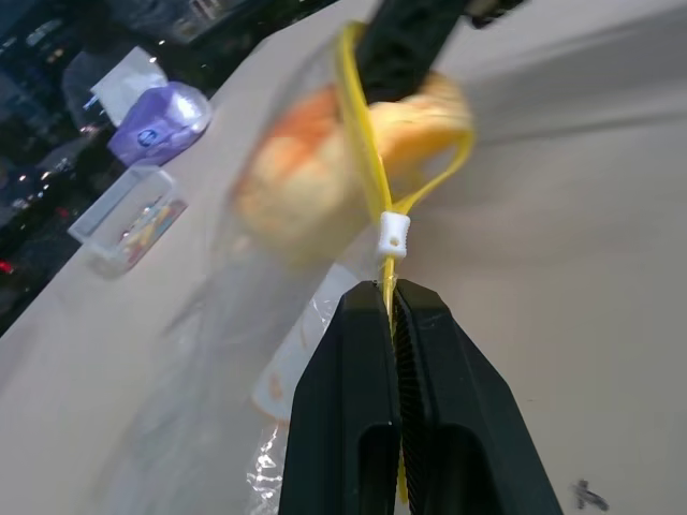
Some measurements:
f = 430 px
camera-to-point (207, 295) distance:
303 mm
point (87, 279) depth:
491 mm
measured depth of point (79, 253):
571 mm
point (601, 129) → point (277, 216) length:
157 mm
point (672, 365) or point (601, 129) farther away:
Point (601, 129)
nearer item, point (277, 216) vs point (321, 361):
Point (321, 361)
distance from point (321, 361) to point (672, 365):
116 mm
